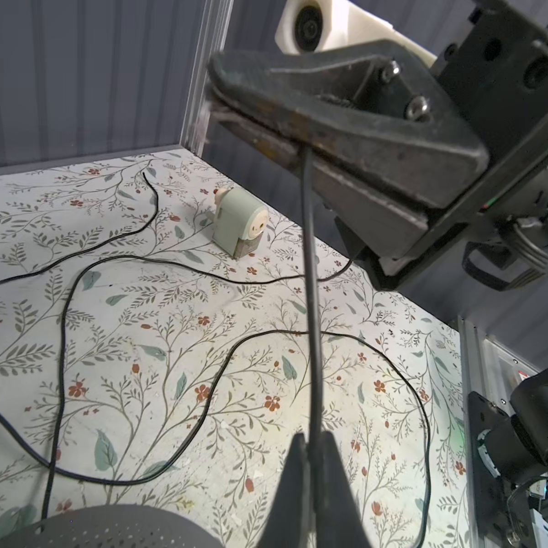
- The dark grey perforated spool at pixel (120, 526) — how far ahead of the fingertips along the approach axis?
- 3.5 centimetres
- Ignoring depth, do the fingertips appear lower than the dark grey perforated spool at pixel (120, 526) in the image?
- no
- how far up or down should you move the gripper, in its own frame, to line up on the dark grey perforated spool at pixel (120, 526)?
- down: 10.8 centimetres
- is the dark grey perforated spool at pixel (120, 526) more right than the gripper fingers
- no
